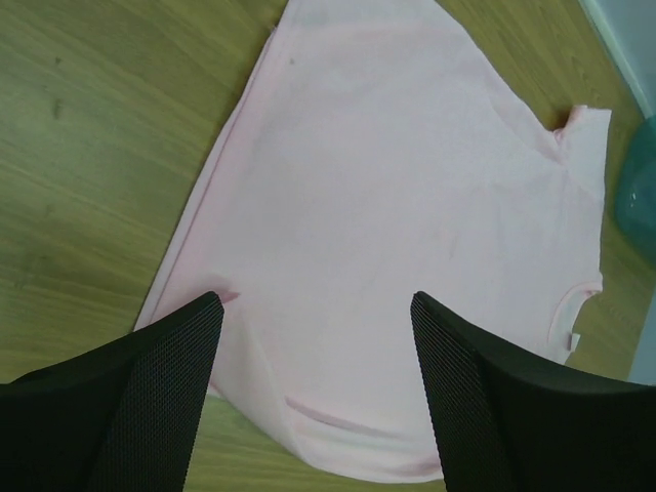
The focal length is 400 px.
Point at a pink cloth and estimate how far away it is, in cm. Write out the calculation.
Position in the image: (379, 171)
Edge pixels: (290, 449), (487, 62)
Apparent size = √((487 - 290)² + (449 - 62)²) = 434 px
Actual size ≈ 42.6 cm
Distance from the camera = focal length × actual size / apparent size = 400 × 42.6 / 434 = 39.3 cm
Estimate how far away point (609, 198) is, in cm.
61.1
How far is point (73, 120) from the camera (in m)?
0.23
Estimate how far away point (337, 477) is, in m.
0.37
